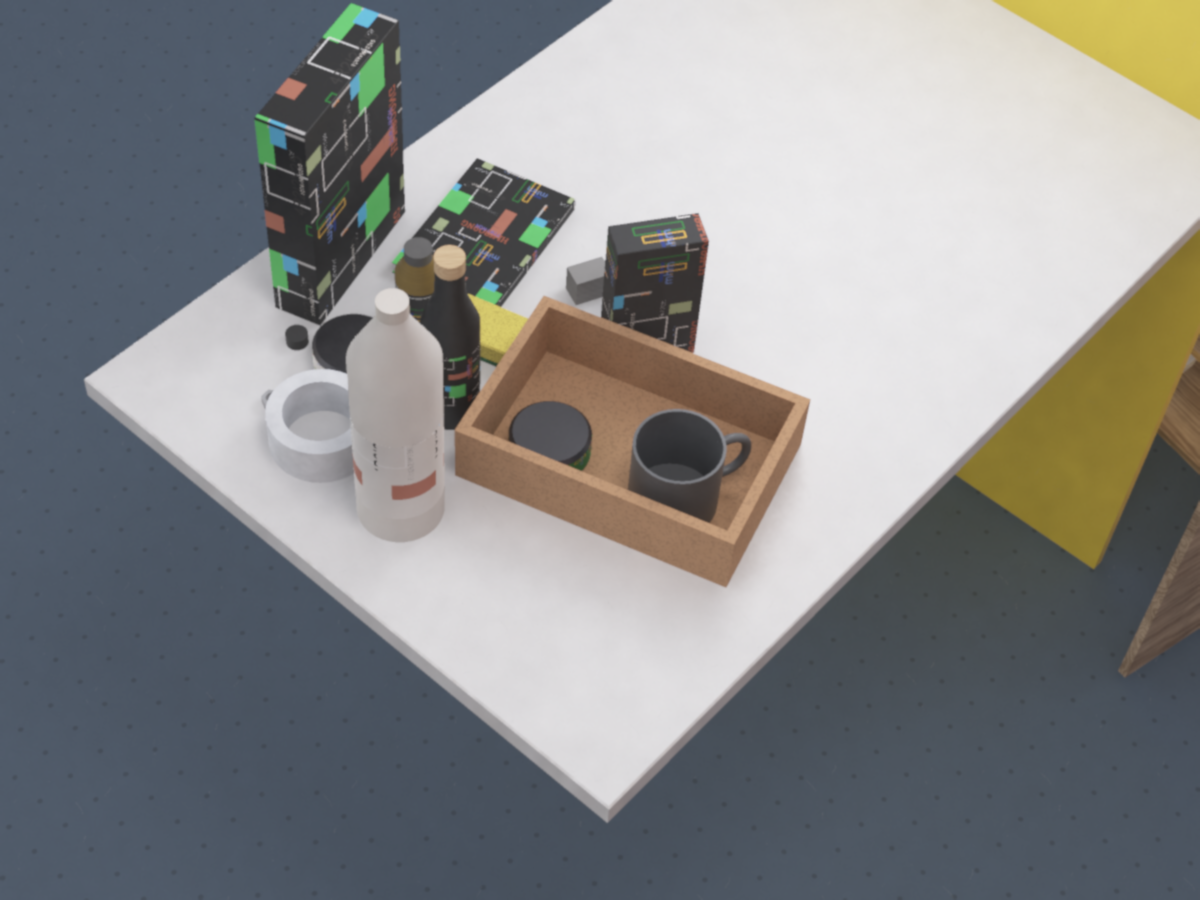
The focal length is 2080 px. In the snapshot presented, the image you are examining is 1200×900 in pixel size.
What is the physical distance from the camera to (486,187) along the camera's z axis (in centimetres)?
233.5

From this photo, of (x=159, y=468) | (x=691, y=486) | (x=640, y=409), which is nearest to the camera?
(x=691, y=486)

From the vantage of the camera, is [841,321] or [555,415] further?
[841,321]

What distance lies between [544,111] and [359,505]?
62.1 centimetres

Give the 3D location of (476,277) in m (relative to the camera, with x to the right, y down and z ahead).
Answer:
(-0.134, -0.187, 2.252)

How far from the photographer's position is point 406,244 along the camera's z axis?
214.3cm

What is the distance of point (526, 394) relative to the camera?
2175 millimetres

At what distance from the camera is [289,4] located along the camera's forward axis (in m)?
3.806

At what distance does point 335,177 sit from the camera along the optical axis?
2107 mm

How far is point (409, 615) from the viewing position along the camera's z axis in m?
2.007

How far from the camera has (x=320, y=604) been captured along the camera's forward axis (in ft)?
9.928

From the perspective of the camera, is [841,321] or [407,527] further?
[841,321]

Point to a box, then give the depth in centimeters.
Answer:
(333, 162), 208.8 centimeters

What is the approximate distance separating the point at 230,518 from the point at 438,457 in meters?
1.194

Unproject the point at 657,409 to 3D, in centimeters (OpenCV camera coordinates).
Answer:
(6.0, -4.2, 217.2)

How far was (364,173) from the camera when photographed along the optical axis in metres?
2.174

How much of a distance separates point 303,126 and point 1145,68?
3.509ft

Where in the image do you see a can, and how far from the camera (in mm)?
(553, 432), 2103 mm

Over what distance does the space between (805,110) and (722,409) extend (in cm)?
48.7
